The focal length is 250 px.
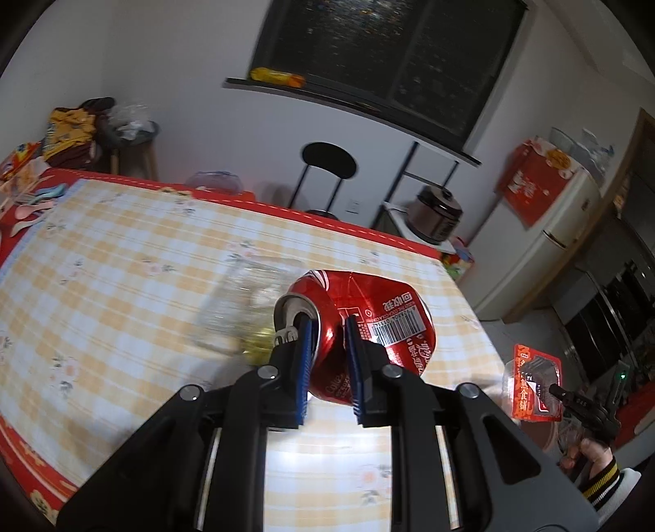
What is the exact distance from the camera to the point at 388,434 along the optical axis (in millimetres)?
282

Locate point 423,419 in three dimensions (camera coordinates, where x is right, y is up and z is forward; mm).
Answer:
(25, -41, 52)

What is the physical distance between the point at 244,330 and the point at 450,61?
1.697 metres

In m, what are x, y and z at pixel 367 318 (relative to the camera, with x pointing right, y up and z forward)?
(0.023, -0.033, 0.144)

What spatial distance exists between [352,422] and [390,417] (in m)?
0.281

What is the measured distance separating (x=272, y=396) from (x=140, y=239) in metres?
0.464

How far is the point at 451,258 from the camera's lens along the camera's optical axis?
1.630 meters

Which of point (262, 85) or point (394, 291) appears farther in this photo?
point (262, 85)

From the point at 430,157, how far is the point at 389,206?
409 millimetres

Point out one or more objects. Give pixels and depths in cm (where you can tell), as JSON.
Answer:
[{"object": "black stool", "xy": [328, 163], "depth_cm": 97.9}, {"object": "tabletop", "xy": [123, 262], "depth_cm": 33.1}, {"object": "crushed red soda can", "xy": [360, 323]}]

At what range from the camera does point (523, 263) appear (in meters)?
1.244

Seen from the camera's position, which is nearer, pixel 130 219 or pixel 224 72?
pixel 130 219

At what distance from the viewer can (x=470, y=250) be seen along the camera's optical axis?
5.675 feet

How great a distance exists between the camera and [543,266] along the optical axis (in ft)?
4.272

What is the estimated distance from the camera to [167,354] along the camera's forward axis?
26.9cm

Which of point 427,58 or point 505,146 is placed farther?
point 505,146

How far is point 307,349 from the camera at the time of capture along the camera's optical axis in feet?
0.295

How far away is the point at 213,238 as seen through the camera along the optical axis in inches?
17.46
